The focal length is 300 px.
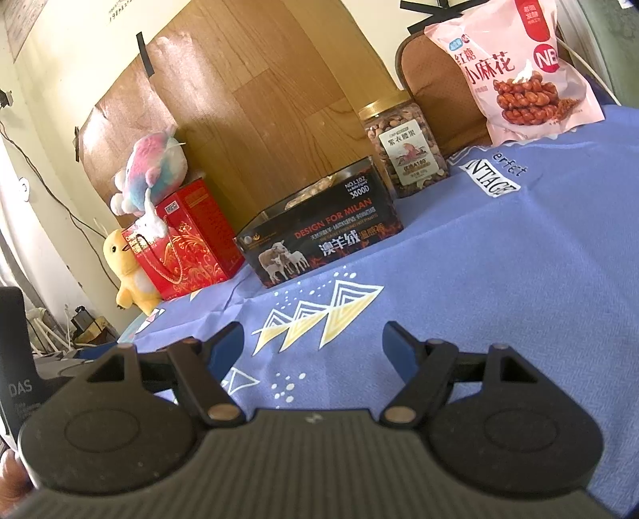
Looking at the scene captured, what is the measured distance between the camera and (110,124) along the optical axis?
561mm

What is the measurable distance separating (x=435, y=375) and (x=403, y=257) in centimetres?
21.8

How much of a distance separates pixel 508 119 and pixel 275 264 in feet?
1.38

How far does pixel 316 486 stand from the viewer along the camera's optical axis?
38 mm

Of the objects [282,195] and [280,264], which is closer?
[280,264]

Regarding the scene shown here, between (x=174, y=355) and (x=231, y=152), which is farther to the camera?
(x=231, y=152)

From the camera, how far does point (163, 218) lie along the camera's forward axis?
511 millimetres

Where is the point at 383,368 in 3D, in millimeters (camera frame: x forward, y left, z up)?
(186, -47, -74)

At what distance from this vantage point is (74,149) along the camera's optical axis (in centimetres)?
61.1

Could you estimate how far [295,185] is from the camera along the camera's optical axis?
1.895 ft

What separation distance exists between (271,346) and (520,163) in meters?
0.36

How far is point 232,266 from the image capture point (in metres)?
0.57

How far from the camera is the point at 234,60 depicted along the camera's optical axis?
45.6cm

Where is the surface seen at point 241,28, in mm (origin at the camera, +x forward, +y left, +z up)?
(419, 132, 427)

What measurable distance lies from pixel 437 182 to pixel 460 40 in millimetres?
239

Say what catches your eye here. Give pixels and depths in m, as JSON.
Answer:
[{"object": "jar", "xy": [403, 148], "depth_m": 0.406}, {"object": "bag", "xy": [516, 72], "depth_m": 0.283}, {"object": "box", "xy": [319, 240], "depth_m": 0.361}]

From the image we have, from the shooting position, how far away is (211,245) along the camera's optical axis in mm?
534

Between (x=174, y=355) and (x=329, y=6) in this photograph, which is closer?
(x=174, y=355)
